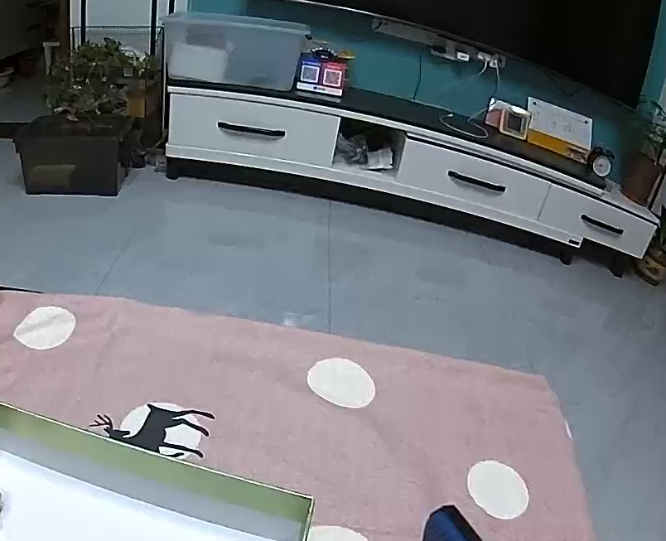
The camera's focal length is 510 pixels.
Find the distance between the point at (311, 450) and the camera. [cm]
Relative to the camera, the point at (311, 450) sits at a depth of 44.1 cm.

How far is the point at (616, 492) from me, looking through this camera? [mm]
In camera coordinates, the point at (616, 492) has a depth of 1062 mm.

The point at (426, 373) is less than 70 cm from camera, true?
yes

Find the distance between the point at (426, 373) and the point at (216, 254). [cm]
Straight-line distance, the point at (426, 373) to the point at (216, 254): 103.6 cm.

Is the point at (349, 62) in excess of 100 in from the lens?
no

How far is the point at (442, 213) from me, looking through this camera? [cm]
In camera coordinates, the point at (442, 213) has a depth of 197.6 cm.

